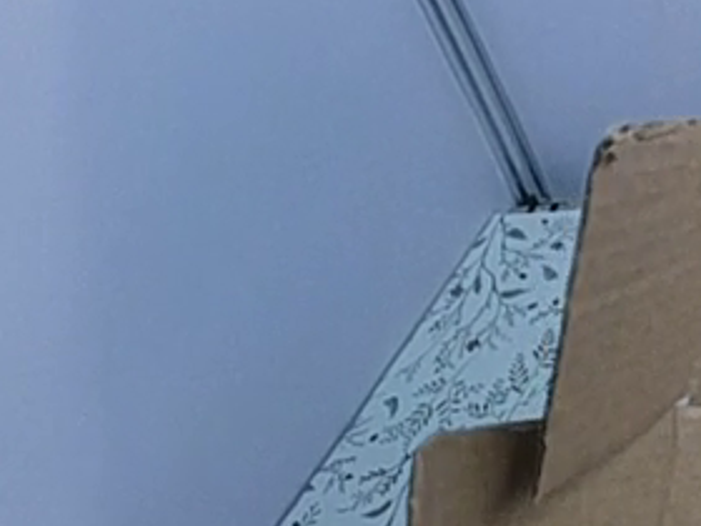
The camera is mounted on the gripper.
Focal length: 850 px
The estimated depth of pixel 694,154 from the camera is 0.135 metres.
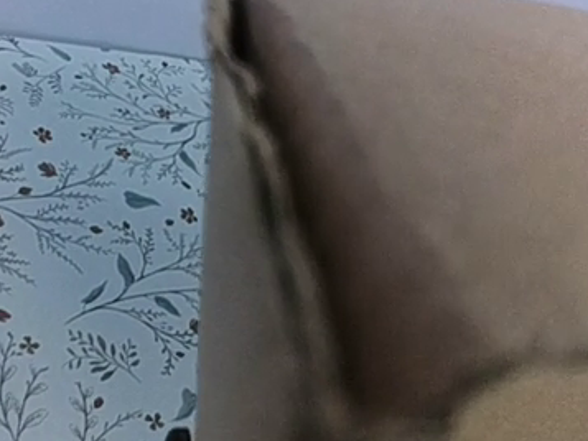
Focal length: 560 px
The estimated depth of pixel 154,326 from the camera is 0.385 metres.
